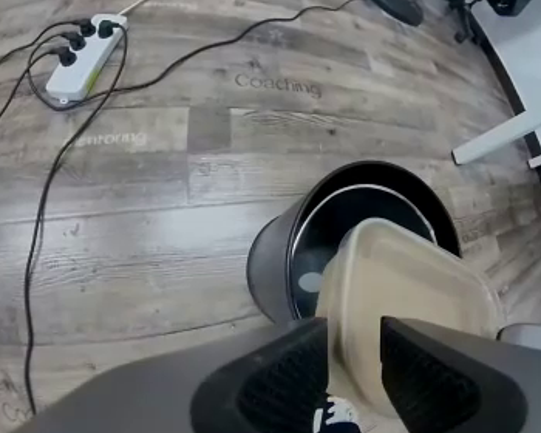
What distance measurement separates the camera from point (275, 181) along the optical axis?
0.495 m

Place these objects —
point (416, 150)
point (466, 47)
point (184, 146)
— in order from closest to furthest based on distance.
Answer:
point (184, 146) < point (416, 150) < point (466, 47)

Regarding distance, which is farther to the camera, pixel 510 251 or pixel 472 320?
pixel 510 251

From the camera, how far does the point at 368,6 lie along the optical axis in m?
0.738

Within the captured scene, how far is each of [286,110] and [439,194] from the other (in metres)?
0.514

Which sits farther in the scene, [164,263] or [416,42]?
[416,42]

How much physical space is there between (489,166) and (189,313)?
116.4 centimetres

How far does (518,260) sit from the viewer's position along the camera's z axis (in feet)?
2.079

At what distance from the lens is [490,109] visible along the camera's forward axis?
2.772 ft

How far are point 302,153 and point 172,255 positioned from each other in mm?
328

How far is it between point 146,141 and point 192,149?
0.093 m

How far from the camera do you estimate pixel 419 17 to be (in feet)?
2.671

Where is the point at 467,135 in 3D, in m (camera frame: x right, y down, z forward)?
(0.780, -0.343, 0.703)

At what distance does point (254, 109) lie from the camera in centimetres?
51.8

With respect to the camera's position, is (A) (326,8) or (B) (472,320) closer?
(B) (472,320)

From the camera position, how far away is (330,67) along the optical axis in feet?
1.952

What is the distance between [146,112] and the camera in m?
0.471

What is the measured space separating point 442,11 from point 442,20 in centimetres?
18.6

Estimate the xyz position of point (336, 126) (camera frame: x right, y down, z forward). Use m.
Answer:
(0.154, -0.229, 0.554)

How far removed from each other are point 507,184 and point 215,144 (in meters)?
1.213

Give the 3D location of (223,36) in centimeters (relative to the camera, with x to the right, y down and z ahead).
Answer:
(-15.2, -45.1, 54.3)

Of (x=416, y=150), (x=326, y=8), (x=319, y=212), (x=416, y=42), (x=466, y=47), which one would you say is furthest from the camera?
(x=466, y=47)

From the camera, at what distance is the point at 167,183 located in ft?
1.492
